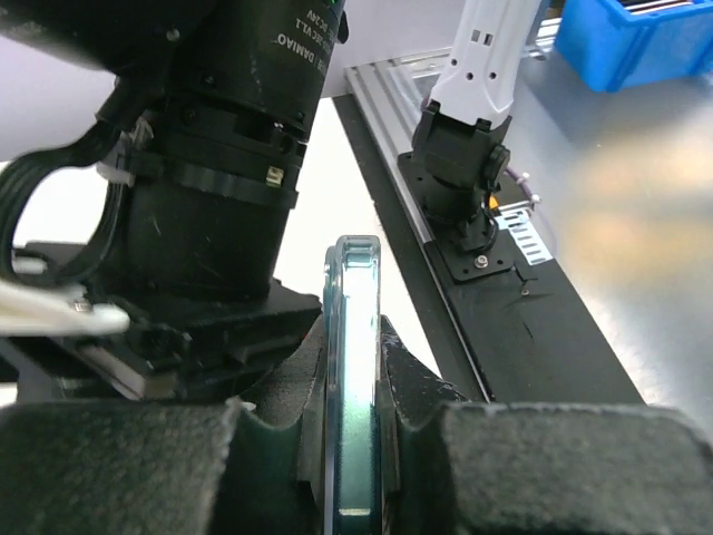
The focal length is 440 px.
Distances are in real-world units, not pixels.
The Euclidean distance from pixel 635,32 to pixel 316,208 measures 47 cm.
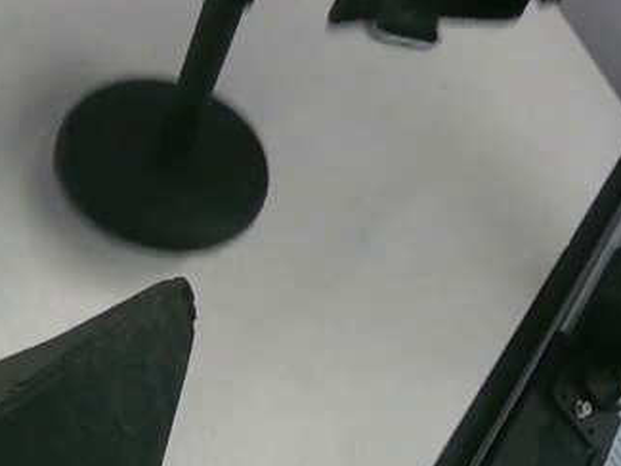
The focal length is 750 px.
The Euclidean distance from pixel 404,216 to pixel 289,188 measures 10 cm.
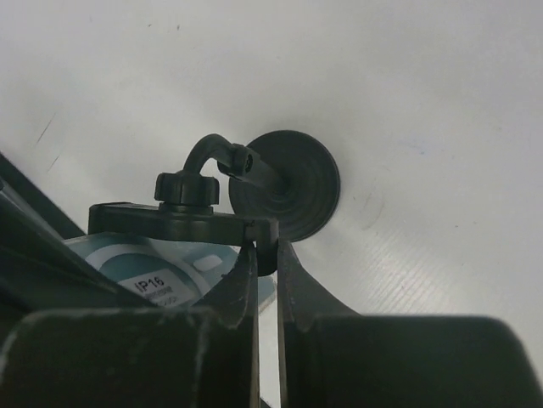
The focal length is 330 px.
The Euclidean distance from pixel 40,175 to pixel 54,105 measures 9 cm.
